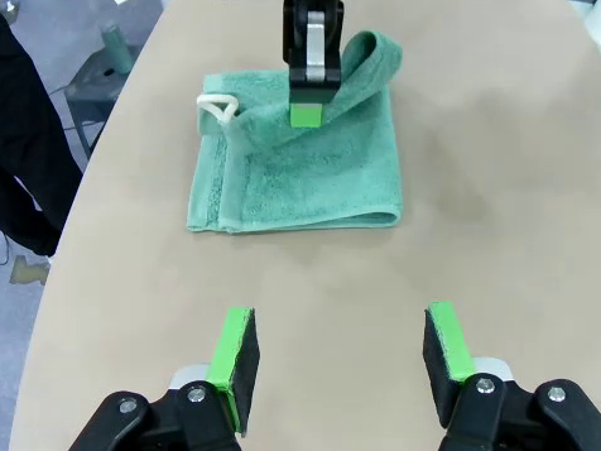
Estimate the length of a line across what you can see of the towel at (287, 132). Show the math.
True size ~ 18.4 cm
Edges: (201, 133), (393, 131)
Apparent size = sqrt((393 - 201)**2 + (133 - 131)**2) = 192 px
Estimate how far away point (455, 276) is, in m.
0.344
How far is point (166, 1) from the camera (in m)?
1.126
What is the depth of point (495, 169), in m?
0.405
